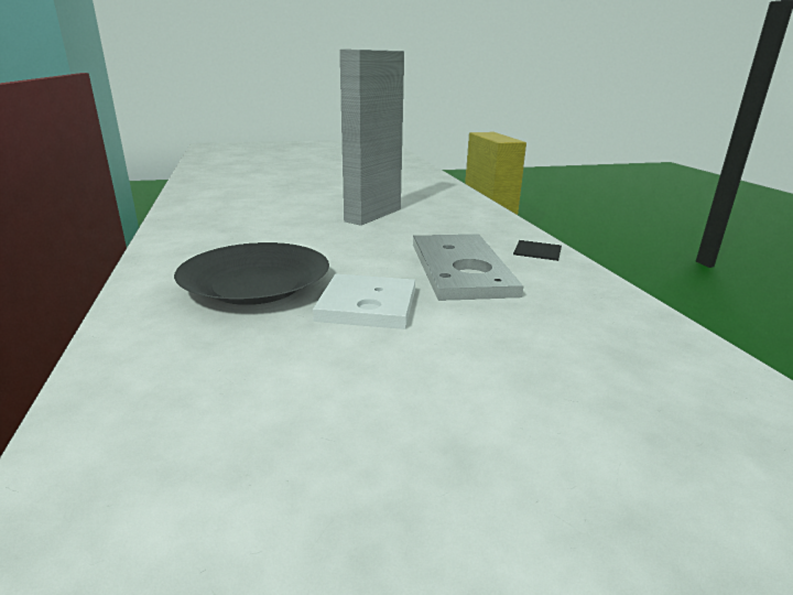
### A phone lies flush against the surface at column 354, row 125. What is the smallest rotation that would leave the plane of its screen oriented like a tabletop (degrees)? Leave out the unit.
90

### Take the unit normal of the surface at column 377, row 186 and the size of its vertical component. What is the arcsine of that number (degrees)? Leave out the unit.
0

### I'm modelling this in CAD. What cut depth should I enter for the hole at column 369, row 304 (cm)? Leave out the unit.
0.6

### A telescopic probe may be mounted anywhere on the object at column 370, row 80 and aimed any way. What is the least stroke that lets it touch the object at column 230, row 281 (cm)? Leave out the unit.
17.3

